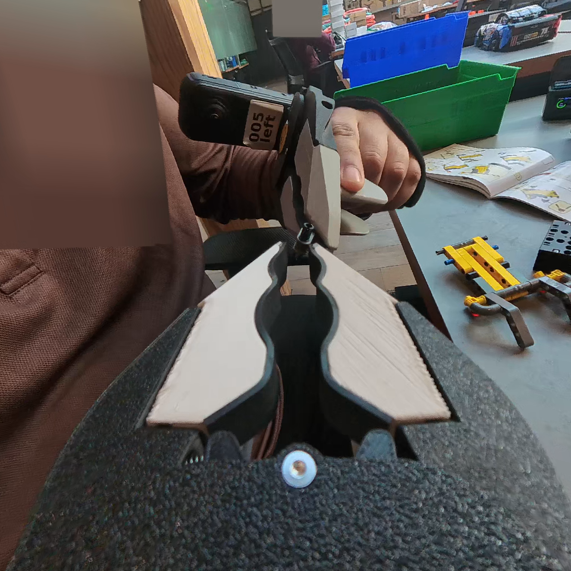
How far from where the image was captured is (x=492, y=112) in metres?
0.496

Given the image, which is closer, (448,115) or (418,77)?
(448,115)

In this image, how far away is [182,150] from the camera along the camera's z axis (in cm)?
34.7

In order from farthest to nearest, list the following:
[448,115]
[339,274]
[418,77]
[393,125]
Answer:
[418,77] → [448,115] → [393,125] → [339,274]

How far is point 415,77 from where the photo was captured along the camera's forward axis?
2.050 feet

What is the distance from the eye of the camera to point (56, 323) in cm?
19.2

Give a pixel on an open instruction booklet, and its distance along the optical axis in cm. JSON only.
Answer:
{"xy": [540, 175], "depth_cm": 37.8}

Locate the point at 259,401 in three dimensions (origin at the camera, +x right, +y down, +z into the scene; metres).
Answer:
(-0.006, 0.026, 0.070)

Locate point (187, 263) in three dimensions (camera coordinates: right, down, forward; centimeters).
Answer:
(-9.6, -2.3, 30.3)

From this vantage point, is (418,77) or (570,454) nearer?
(570,454)

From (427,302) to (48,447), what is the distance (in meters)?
0.318

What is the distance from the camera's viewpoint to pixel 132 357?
230 millimetres

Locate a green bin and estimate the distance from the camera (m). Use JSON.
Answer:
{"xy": [439, 105], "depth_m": 0.486}

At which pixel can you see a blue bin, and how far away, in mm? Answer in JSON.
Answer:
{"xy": [404, 47], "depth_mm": 690}

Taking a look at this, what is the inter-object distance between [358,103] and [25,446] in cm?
31.1

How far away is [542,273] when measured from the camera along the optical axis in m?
0.252

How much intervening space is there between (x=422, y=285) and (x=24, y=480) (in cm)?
34.3

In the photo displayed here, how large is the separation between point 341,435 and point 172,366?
361mm

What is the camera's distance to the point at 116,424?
0.214ft

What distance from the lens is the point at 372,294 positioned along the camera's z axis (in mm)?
100
